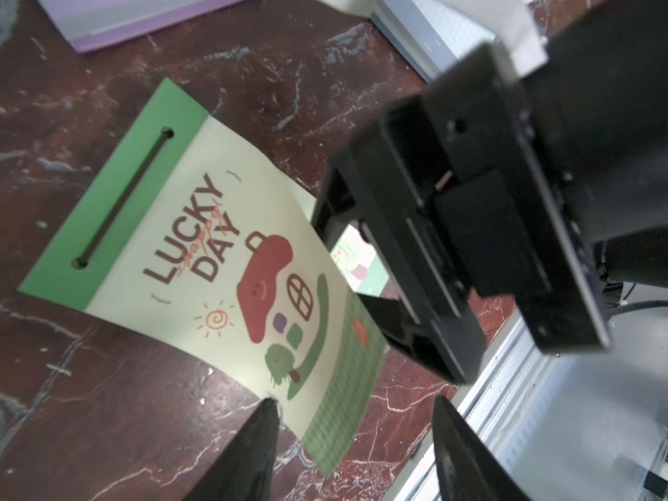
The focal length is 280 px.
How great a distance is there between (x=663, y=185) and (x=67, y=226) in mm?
193

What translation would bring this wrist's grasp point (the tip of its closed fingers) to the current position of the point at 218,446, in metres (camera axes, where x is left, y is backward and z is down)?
(0.070, -0.065, 0.051)

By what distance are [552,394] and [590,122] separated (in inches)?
14.16

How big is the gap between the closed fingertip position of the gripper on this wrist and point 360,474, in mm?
152

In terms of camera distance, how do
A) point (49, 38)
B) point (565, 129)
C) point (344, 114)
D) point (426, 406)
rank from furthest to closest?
point (426, 406) > point (344, 114) > point (49, 38) > point (565, 129)

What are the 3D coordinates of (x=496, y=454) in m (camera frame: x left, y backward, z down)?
(-0.163, -0.270, 0.191)

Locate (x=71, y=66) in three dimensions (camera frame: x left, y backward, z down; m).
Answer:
(0.105, -0.121, -0.070)

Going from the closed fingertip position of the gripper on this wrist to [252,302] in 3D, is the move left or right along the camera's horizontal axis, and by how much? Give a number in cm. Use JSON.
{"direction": "left", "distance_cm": 4.9}

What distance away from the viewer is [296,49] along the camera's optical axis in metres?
0.155

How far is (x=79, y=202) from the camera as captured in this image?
0.124m

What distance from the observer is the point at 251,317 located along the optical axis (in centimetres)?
15.0

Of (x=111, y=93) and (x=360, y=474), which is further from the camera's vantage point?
(x=360, y=474)

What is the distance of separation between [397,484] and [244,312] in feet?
0.617

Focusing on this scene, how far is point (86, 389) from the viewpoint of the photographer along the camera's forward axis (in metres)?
0.133

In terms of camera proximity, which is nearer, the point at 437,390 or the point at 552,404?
the point at 437,390

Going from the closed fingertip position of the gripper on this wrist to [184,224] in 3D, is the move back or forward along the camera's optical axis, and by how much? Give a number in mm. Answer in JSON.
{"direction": "forward", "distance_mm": 44}

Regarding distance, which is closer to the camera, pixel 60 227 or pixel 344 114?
pixel 60 227

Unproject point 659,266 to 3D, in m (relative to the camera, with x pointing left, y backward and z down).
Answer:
(-0.321, -0.254, 0.015)

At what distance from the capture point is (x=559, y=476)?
33.1cm

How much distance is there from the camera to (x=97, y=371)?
0.134 metres

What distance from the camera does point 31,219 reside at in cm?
12.0

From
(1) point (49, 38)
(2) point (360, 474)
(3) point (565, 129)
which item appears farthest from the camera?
(2) point (360, 474)

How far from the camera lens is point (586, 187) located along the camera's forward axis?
0.063 metres

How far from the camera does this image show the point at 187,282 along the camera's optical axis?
14.2 centimetres

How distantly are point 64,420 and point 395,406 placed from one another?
18.8 centimetres

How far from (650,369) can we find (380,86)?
2.034 feet

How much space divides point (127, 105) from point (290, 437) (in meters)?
0.186
